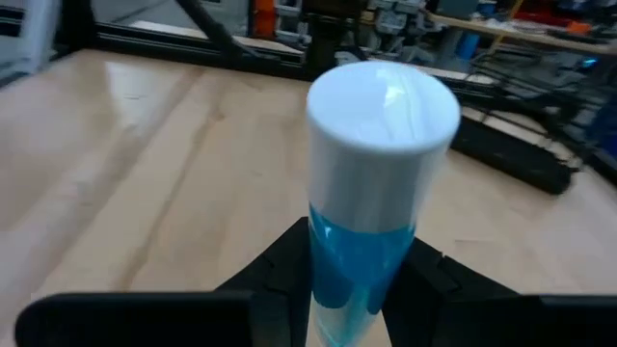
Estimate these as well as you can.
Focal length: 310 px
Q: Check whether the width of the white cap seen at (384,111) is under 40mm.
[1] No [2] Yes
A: [2]
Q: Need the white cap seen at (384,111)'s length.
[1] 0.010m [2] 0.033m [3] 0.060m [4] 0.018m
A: [2]
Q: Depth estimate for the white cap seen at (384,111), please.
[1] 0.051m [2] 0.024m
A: [1]
